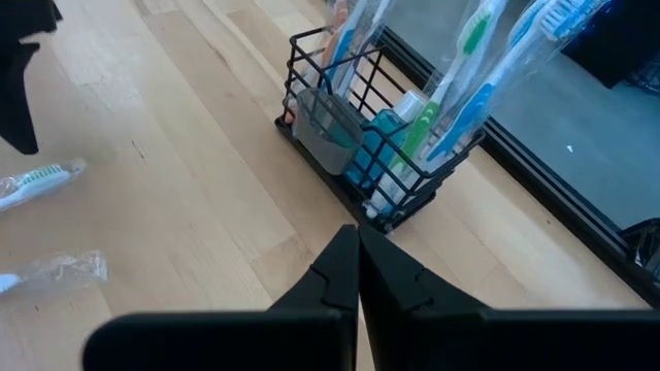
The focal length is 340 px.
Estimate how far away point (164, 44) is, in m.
0.368
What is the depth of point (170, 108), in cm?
32.3
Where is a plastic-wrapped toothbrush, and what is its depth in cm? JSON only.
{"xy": [26, 186], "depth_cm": 24.6}
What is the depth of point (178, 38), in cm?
37.8
